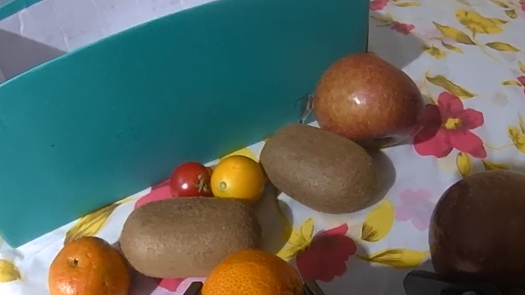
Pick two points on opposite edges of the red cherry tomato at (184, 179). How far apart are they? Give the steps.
Physical size ≈ 2.5 cm
Edges: (169, 180), (210, 178)
Size in the image = √((210 - 169)² + (180 - 178)²) = 41 px
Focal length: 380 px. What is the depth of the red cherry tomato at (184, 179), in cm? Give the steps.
Depth = focal length · physical size / size in the image = 380 · 2.5 / 41 = 23.2 cm
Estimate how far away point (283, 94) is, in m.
0.234
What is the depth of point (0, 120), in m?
0.158
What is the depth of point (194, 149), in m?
0.234
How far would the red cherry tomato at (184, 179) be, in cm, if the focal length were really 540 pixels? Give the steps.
Depth = focal length · physical size / size in the image = 540 · 2.5 / 41 = 32.9 cm
